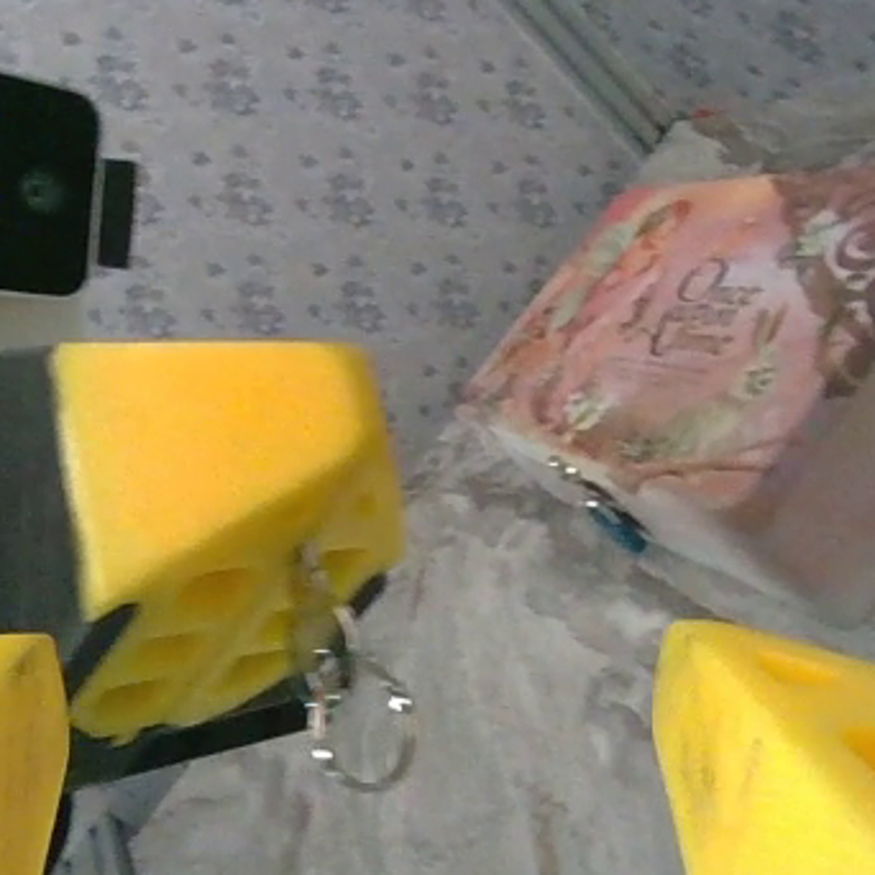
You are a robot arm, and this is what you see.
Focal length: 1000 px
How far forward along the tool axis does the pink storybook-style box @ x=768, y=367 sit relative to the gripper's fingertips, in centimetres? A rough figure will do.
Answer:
28cm
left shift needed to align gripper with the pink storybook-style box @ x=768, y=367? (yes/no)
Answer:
no
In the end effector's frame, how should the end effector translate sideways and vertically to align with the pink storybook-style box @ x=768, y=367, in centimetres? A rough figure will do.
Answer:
right by 17cm, down by 12cm
